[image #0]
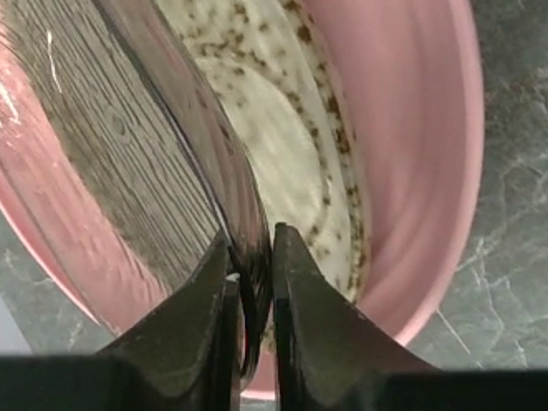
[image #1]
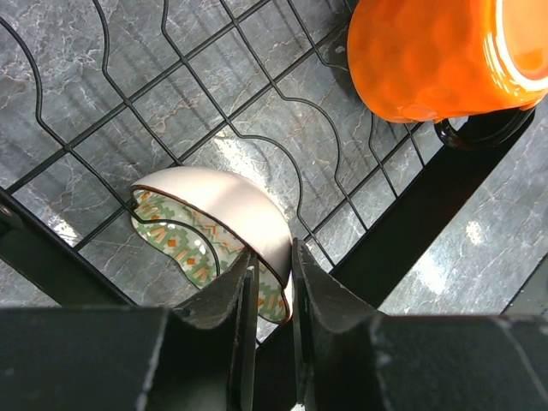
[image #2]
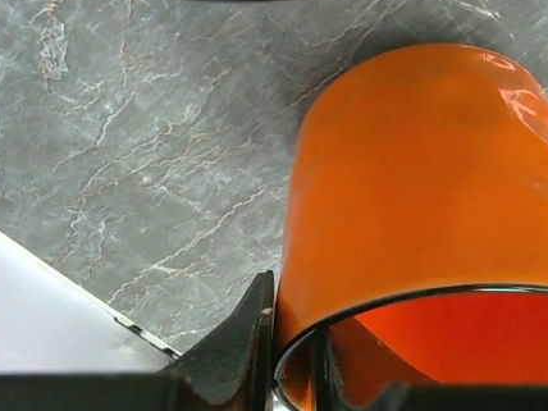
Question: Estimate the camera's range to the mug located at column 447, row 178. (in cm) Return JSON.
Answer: {"answer_cm": 9.5}

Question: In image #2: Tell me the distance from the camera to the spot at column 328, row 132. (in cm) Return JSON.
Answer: {"answer_cm": 13.1}

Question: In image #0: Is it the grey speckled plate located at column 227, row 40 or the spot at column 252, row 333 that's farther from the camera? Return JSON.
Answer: {"answer": "grey speckled plate located at column 227, row 40"}

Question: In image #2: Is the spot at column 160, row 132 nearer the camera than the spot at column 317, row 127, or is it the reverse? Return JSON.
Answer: {"answer": "spot at column 317, row 127"}

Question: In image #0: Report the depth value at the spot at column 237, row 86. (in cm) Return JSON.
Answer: {"answer_cm": 17.5}

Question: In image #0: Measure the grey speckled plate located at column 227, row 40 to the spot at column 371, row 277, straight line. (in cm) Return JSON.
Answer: {"answer_cm": 7.3}

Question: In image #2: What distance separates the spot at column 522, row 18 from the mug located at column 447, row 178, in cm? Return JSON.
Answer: {"answer_cm": 7.5}

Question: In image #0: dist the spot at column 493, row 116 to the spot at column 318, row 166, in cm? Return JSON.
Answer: {"answer_cm": 4.6}

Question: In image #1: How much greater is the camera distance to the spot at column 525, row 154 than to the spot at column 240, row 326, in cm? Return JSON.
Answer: {"answer_cm": 28.5}

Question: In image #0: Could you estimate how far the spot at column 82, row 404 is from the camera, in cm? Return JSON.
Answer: {"answer_cm": 3.4}

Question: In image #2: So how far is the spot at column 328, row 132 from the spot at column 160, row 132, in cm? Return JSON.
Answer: {"answer_cm": 7.2}

